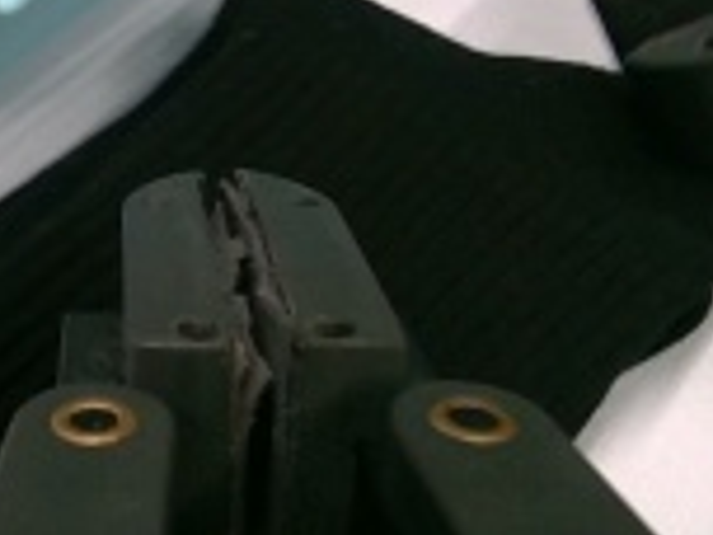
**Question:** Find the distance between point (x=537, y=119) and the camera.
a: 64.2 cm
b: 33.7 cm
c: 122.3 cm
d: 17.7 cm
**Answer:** d

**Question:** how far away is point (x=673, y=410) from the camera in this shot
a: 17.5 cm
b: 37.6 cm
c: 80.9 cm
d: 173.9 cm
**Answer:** a

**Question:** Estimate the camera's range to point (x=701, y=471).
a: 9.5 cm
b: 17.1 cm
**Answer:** b

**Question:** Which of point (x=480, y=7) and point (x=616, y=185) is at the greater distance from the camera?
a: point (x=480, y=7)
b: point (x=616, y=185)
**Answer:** a

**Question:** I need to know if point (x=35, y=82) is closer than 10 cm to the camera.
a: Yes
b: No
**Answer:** b

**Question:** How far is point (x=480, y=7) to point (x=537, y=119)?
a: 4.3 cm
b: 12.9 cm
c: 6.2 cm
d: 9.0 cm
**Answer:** a

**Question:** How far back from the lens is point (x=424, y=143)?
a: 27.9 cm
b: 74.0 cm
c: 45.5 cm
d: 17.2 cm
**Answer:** d

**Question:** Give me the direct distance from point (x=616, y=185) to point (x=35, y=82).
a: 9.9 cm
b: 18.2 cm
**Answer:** a

